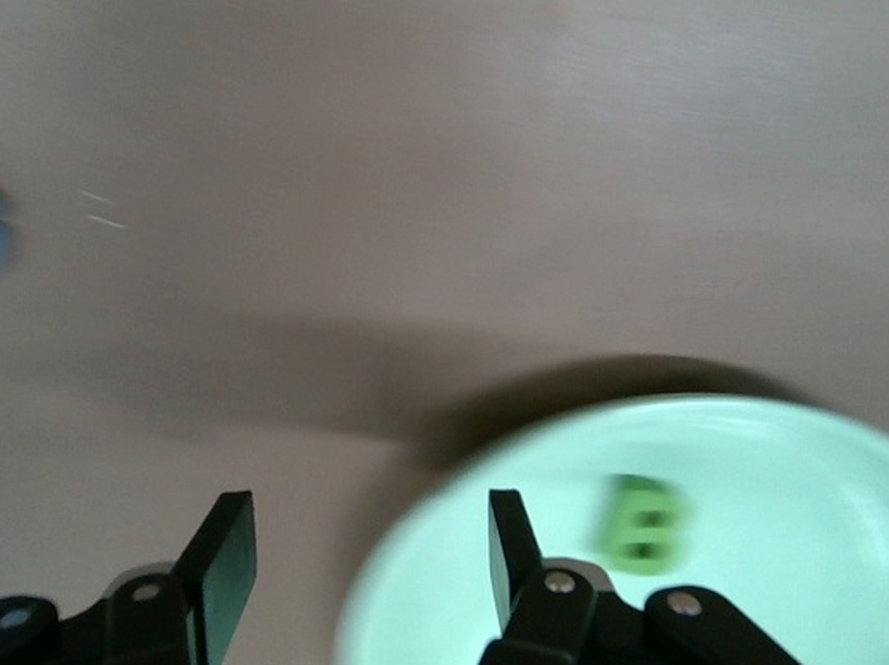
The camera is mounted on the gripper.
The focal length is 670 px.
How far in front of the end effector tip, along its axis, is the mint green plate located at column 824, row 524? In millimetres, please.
around 38 millimetres
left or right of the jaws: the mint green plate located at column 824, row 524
right
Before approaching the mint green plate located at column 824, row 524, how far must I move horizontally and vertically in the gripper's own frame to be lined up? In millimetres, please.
right 139 millimetres, then down 22 millimetres
